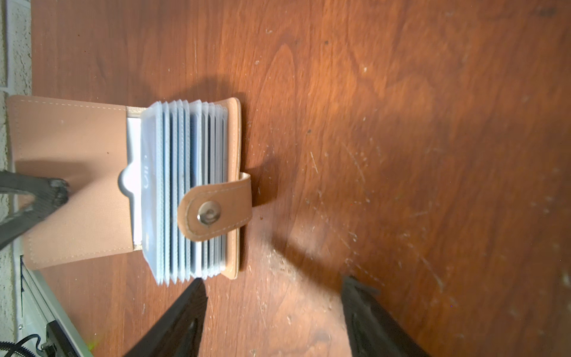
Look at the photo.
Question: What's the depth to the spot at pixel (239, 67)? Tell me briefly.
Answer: The camera is 4.8 in from the spot at pixel (239, 67).

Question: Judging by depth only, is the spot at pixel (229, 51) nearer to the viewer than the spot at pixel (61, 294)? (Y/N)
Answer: Y

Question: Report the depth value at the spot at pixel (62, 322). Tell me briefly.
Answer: Estimated at 11.9 in.

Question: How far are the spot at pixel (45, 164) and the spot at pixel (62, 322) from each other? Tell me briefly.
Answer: My estimate is 13.6 in.

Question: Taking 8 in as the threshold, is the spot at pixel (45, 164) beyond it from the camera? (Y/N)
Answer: N

